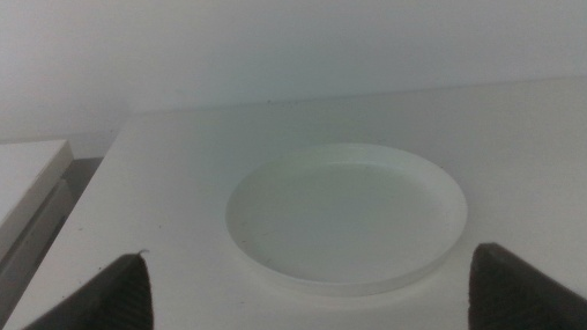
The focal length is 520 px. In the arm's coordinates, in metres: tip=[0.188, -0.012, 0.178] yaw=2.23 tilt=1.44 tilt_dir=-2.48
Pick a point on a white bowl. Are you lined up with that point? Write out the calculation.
White bowl: pixel (346, 217)
Going straight down, the gripper lands: below the image
Offset right in the image: about 0.028 m
Offset up in the image: about 0.244 m
Image right, in the arm's axes = (cos(yaw), sin(yaw)) = (cos(2.23), sin(2.23)) = (-0.612, 0.790)
Image up, in the arm's axes = (-sin(yaw), cos(yaw)) = (-0.790, -0.612)
Move = offset right * image right + offset up * image up = 0.028 * (-0.612, 0.790) + 0.244 * (-0.790, -0.612) = (-0.210, -0.127) m
Target = tip + move = (0.188, -0.012) + (-0.210, -0.127) = (-0.022, -0.139) m
Length of the move = sqrt((-0.210)^2 + (-0.127)^2) = 0.245 m
Lined up (within 0.02 m)? 0.245 >= 0.02, so no
